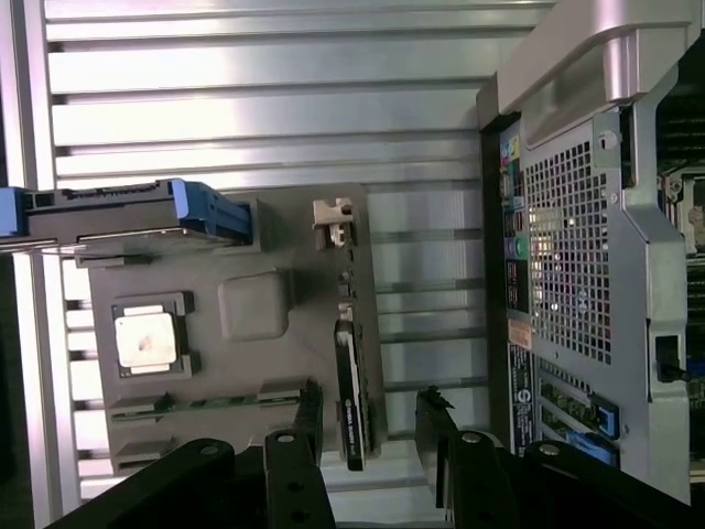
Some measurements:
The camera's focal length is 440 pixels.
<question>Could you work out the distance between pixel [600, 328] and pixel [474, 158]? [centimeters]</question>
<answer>~17.8 centimeters</answer>
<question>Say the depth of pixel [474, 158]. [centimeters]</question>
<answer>Around 34.3 centimeters.</answer>
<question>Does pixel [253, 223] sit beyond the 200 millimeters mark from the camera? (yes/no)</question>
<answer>Yes.</answer>
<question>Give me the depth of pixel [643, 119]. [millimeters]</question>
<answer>About 192 millimeters.</answer>
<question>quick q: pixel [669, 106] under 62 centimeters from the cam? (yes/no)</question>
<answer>Yes.</answer>
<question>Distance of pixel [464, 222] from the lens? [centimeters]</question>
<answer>Pixel [464, 222] sits about 34.5 centimeters away.</answer>
